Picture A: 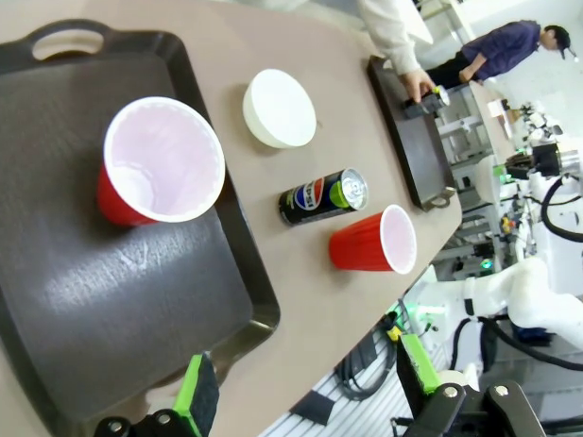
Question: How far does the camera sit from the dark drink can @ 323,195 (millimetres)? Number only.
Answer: 411

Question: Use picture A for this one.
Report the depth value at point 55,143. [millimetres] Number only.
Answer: 274

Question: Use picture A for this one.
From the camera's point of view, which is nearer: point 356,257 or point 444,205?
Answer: point 356,257

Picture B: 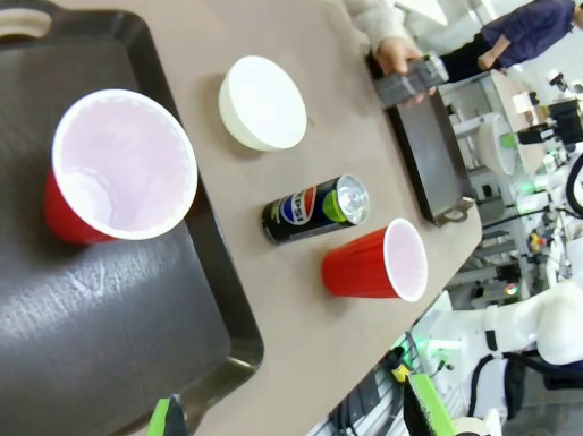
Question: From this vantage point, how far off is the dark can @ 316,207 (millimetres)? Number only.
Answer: 412

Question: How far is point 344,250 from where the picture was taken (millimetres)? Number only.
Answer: 494

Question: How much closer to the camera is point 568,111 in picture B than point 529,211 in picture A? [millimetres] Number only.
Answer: 1590

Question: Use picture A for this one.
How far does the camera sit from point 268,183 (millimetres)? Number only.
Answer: 476

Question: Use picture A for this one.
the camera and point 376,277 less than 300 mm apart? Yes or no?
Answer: No

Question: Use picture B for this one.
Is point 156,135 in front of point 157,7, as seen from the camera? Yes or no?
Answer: Yes

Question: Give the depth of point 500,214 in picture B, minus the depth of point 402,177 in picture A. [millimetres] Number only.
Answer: 1566

